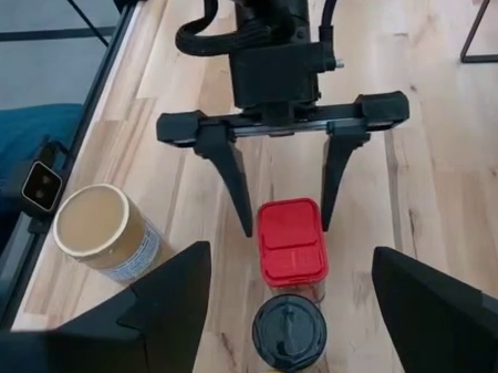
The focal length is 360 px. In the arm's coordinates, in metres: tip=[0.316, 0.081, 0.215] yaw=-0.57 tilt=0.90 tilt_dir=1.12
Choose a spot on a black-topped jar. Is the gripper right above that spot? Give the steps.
Black-topped jar: pixel (289, 330)
Going straight down, the gripper lands at: (310, 331)
Error right in the image: about -0.012 m
Error up in the image: about 0.000 m
Image right, in the arm's axes = (cos(yaw), sin(yaw)) = (cos(-0.57), sin(-0.57)) = (0.842, -0.540)
Image up, in the arm's axes = (-sin(yaw), cos(yaw)) = (0.540, 0.842)
Move = error right * image right + error up * image up = -0.012 * (0.842, -0.540) + 0.000 * (0.540, 0.842) = (-0.010, 0.006) m
New position = tip + move = (0.316, 0.081) + (-0.010, 0.006) = (0.306, 0.087) m
Distance to move = sqrt((-0.010)^2 + 0.006^2) = 0.012 m
Lined up (within 0.02 m)? 0.012 < 0.02, so yes
